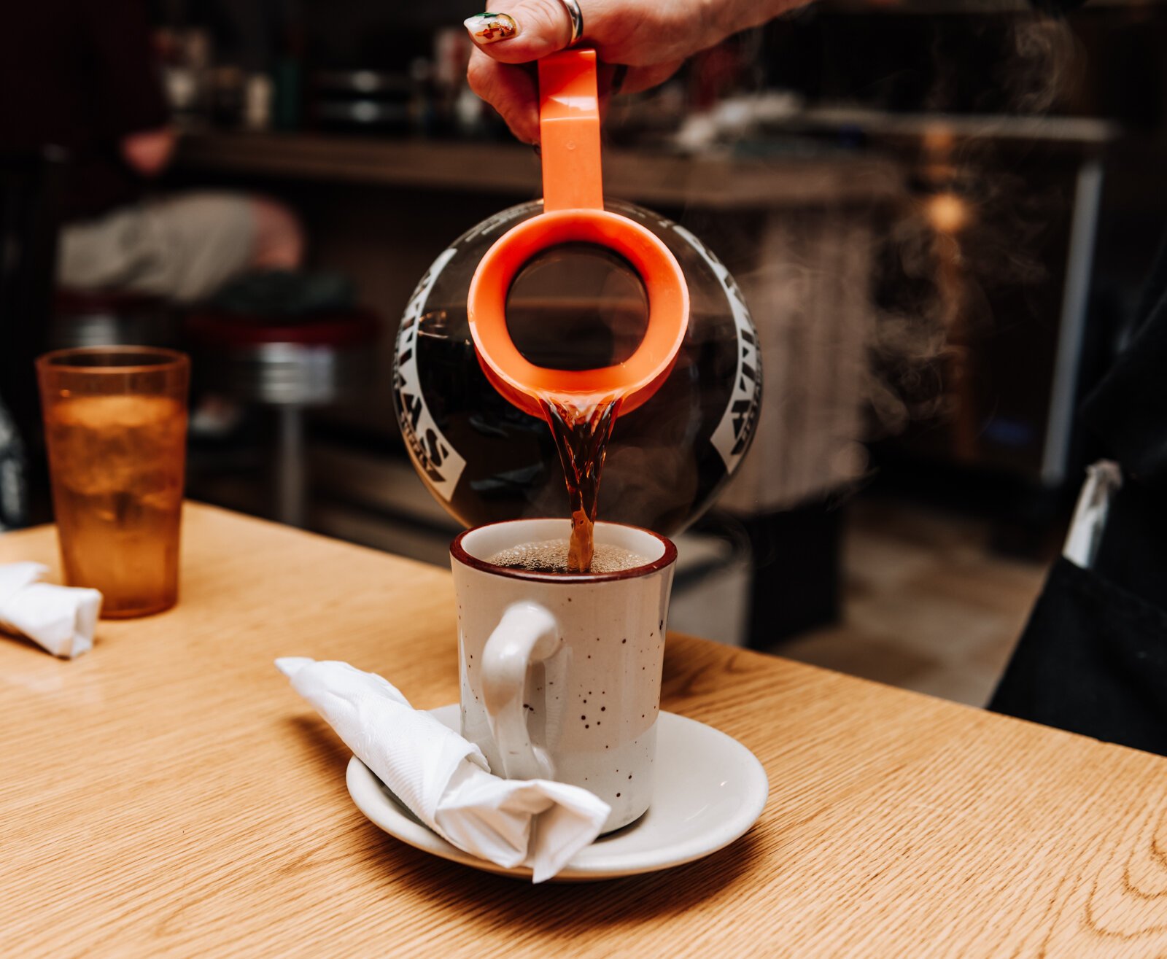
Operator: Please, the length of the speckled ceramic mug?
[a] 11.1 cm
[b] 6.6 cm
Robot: a
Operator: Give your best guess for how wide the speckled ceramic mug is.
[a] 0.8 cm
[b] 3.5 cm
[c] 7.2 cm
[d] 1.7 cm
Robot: c
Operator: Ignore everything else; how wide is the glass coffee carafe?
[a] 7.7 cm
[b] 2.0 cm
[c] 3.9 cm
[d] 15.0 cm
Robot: d
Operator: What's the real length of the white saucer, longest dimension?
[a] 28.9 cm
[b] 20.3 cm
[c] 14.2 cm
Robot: c
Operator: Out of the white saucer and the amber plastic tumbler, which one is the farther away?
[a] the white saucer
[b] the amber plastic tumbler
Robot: b
